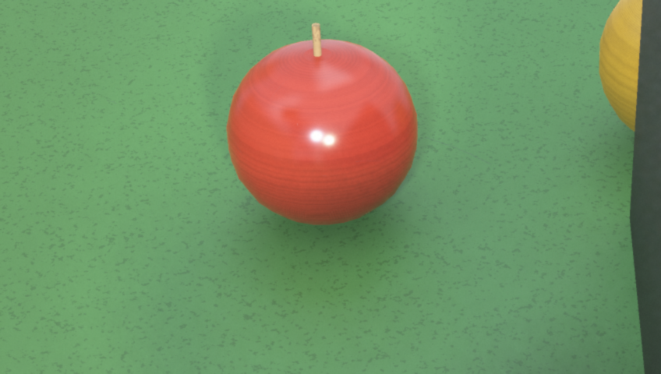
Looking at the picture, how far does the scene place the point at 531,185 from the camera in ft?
1.787

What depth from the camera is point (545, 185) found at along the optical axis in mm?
544

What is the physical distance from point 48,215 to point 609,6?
0.772ft

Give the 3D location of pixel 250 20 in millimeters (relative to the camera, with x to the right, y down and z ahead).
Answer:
(-31, -64, 649)

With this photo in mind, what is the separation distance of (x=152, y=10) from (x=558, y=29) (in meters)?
0.158

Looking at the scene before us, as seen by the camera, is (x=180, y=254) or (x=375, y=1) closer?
(x=180, y=254)

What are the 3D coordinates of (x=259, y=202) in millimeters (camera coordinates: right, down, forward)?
(-22, 5, 524)

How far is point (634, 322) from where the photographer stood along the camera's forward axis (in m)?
0.483

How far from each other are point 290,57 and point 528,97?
114 millimetres

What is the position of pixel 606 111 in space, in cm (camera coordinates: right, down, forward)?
(9.5, -2.6, 58.1)

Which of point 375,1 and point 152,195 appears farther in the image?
point 375,1

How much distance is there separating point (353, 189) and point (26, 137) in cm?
14.0

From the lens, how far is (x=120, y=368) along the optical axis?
0.478 m

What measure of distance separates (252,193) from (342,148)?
37 millimetres

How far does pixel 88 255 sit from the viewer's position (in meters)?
0.524

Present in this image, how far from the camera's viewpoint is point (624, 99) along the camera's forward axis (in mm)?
538

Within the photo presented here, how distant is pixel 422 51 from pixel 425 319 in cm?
16.0

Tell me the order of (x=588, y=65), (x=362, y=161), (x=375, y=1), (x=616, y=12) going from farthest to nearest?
1. (x=375, y=1)
2. (x=588, y=65)
3. (x=616, y=12)
4. (x=362, y=161)

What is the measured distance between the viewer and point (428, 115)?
0.584m

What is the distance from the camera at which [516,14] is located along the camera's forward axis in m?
0.642

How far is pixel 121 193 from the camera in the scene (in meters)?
0.553

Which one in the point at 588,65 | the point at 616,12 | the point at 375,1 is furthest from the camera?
the point at 375,1

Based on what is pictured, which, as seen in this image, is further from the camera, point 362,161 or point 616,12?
point 616,12
